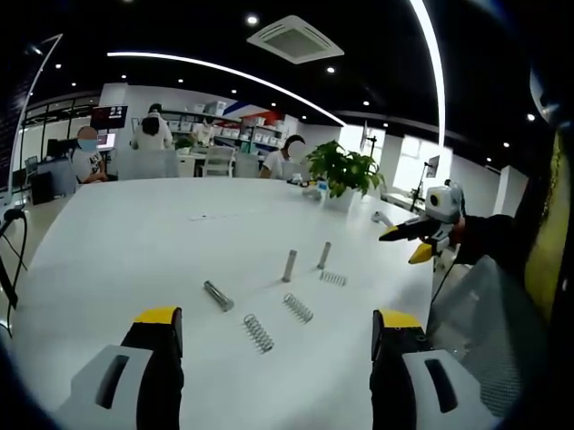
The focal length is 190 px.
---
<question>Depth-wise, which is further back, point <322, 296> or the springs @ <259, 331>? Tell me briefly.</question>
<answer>The more distant is point <322, 296>.</answer>
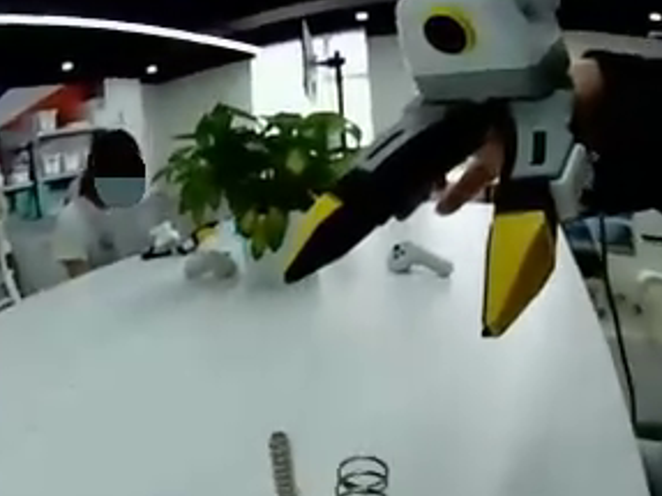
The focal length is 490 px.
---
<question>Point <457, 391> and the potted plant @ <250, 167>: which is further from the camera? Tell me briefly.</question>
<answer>the potted plant @ <250, 167></answer>
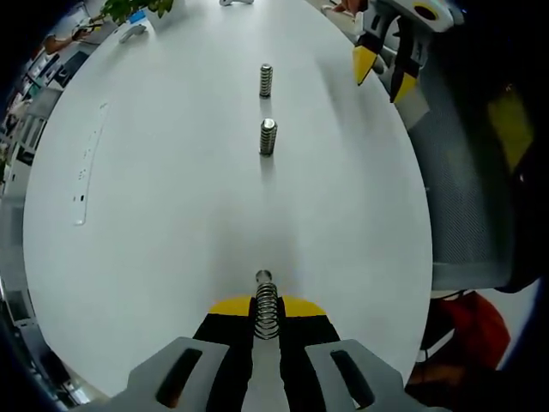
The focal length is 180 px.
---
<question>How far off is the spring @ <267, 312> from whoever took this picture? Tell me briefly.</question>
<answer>0.3 feet, roughly.</answer>
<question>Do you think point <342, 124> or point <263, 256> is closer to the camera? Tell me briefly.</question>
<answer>Point <263, 256>, I think.</answer>
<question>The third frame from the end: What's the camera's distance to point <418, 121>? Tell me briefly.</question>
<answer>Depth: 11.1 feet.</answer>
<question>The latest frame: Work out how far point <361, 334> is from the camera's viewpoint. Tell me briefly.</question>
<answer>0.6 feet or so.</answer>
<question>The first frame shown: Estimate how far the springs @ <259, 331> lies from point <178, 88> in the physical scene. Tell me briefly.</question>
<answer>It's about 19.5 feet.</answer>
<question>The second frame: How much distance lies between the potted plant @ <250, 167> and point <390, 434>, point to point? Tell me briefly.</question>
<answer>The distance is about 1.7 feet.</answer>
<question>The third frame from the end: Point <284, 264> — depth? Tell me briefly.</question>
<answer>Roughly 1.2 feet from the viewpoint.</answer>
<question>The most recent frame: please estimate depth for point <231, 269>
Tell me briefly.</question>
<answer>Roughly 0.6 feet.</answer>
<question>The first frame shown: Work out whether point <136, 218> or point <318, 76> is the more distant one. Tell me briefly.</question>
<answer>Looks like point <318, 76>.</answer>
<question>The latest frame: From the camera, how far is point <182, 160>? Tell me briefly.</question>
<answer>About 0.7 feet.</answer>
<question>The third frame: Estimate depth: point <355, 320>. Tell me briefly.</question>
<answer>0.6 feet from the camera.</answer>
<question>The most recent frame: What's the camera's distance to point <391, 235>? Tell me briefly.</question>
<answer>Roughly 0.7 feet.</answer>
